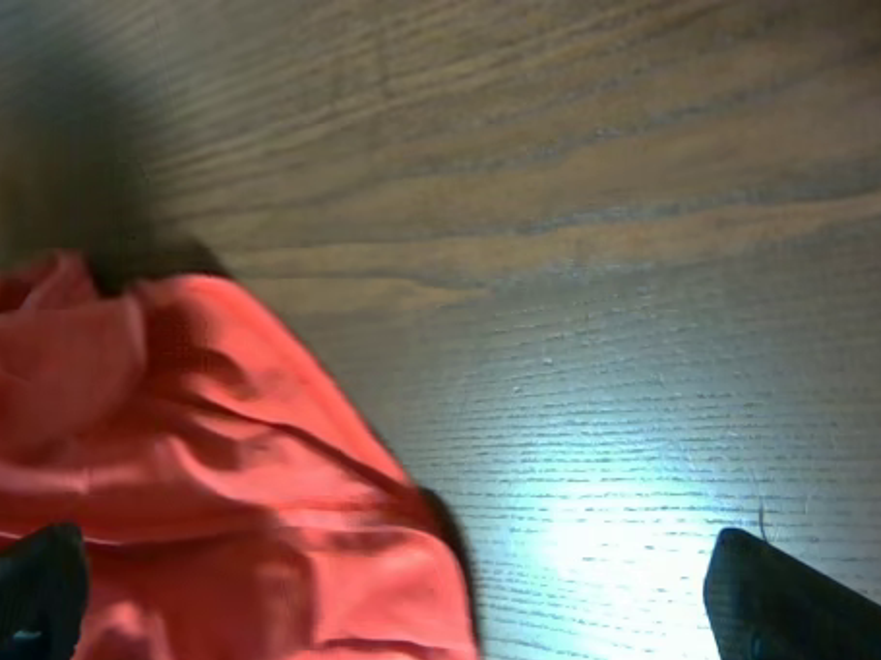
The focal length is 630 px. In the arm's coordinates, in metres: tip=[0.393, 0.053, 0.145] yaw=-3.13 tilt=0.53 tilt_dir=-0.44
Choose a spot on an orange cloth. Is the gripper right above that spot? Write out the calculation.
Orange cloth: pixel (134, 415)
Where the gripper would land: (599, 363)
Gap right in the picture ≈ -0.206 m
Gap up in the picture ≈ -0.042 m
Picture right, in the arm's axes = (cos(yaw), sin(yaw)) = (cos(-3.13), sin(-3.13)) = (-1.000, -0.012)
Picture up, in the arm's axes = (-sin(yaw), cos(yaw)) = (0.012, -1.000)
Move = gap right · picture right + gap up · picture up = -0.206 · (-1.000, -0.012) + (-0.042) · (0.012, -1.000) = (0.205, 0.044) m
Target = tip + move = (0.393, 0.053) + (0.205, 0.044) = (0.598, 0.097) m
Distance to move = √(0.205² + 0.044²) = 0.210 m
Lined up (within 0.02 m)? 0.210 ≥ 0.02, so no
